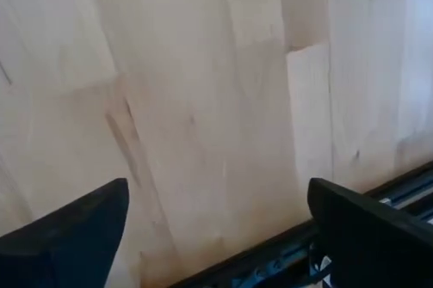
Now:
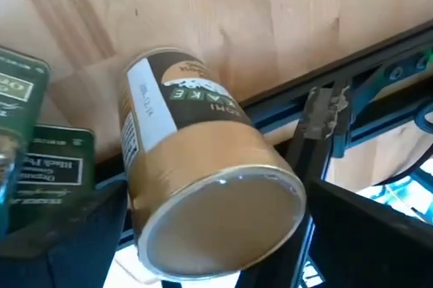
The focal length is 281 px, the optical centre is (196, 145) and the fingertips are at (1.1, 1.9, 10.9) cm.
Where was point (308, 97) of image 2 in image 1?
out of view
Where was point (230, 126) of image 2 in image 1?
out of view
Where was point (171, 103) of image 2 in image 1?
out of view
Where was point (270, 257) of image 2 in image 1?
out of view
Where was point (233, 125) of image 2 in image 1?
out of view
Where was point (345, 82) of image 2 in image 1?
[225, 285]
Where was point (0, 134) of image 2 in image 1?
out of view
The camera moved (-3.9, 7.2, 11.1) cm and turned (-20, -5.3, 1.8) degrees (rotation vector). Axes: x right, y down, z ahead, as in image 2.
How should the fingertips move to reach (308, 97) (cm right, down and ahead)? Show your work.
Same point in image 1: out of view, so can't triangulate
Depth ≈ 17.6 cm
Right of the camera = (x - centre x) × depth / focal length = (308 - 196) × 17.6 / 281 = 7.0 cm
Down from the camera = (y - centre y) × depth / focal length = (97 - 145) × 17.6 / 281 = -3.0 cm
Offset = (right, down, depth) - fingertips = (7.0, -3.0, 17.6) - (1.1, 1.9, 10.9) = (5.9, -4.9, 6.7) cm
Between the fingers? no
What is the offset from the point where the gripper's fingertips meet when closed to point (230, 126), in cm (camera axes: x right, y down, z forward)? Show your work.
Same point in image 1: out of view, so can't triangulate
Depth ≈ 9.3 cm
Right of the camera = (x - centre x) × depth / focal length = (230 - 196) × 9.3 / 281 = 1.1 cm
Down from the camera = (y - centre y) × depth / focal length = (126 - 145) × 9.3 / 281 = -0.6 cm
Offset = (right, down, depth) - fingertips = (1.1, -0.6, 9.3) - (1.1, 1.9, 10.9) = (0.0, -2.5, -1.6) cm
Between the fingers? no
